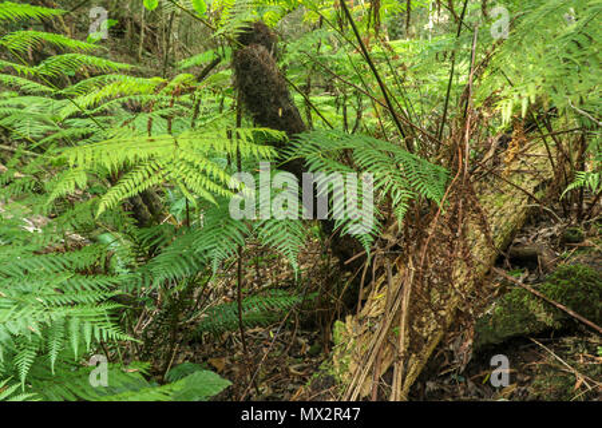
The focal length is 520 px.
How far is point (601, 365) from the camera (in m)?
2.319
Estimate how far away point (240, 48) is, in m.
2.516
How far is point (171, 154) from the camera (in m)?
2.070
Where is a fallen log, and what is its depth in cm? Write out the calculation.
Position in the image: (434, 278)
Edges: (345, 396), (543, 147)
Size in the image = √((543 - 345)² + (396 - 147)²) = 318 px
Actual size ≈ 150.0 cm
Depth = focal length · actual size / size in the image = 520 · 150.0 / 318 = 245.3 cm
